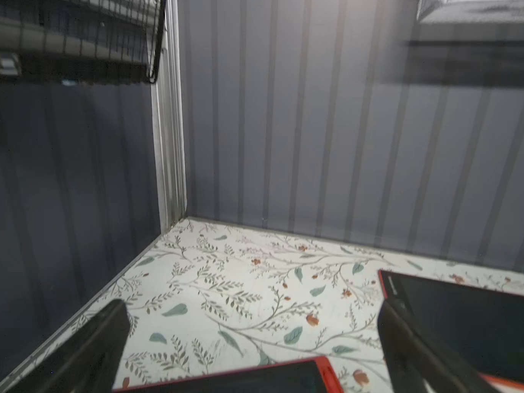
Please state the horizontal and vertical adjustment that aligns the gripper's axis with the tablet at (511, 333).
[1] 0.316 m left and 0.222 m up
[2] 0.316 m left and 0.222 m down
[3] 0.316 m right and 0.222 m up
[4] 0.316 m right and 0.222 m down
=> [4]
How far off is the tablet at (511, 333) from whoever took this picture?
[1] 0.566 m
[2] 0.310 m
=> [2]
